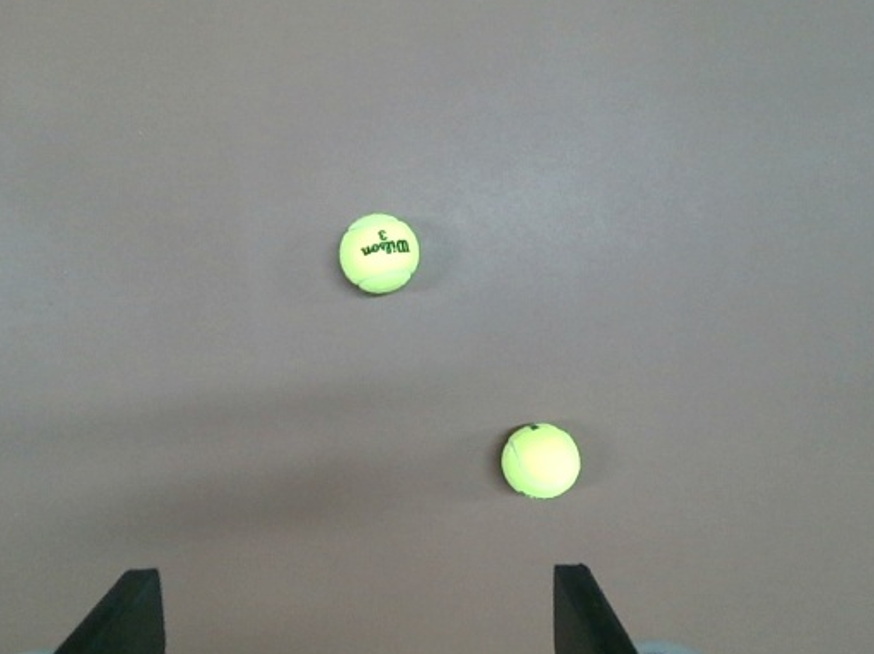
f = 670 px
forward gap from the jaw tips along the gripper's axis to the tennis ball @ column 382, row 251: 15.8 in.
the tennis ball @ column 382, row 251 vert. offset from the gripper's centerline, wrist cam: 3.3 in up.
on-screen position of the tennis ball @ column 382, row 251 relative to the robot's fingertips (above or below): Above.
